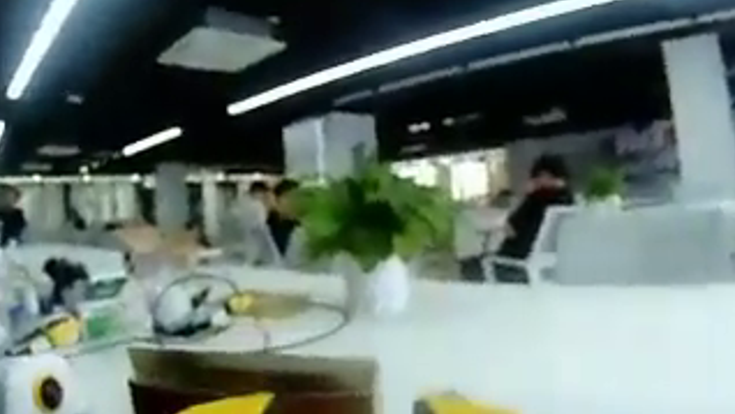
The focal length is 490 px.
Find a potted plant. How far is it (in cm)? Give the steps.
Pixel: (370, 218)
Endpoints: (303, 188), (406, 258)
Span in the image = sqrt((406 - 303)**2 + (258 - 188)**2) = 125 px
True span ~ 25.8 cm
Distance from the camera = focal length * true span / span in the image = 490 * 25.8 / 125 = 101.1 cm
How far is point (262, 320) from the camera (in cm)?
98.4
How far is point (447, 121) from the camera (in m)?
5.429
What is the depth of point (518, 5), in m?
3.907
